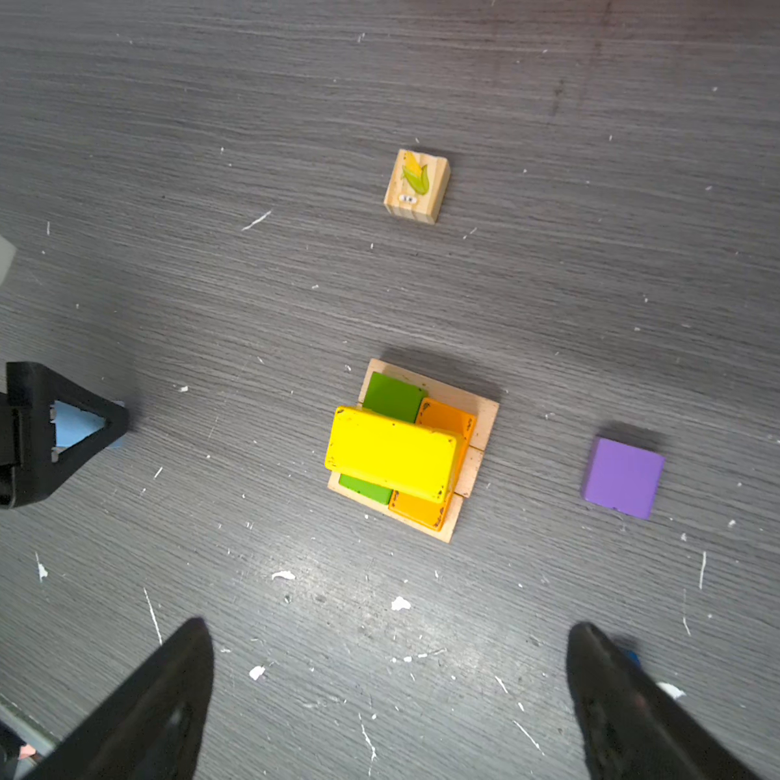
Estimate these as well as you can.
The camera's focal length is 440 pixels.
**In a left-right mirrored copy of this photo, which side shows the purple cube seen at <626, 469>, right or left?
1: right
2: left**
2

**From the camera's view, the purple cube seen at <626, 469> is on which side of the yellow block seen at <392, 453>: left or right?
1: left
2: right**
2

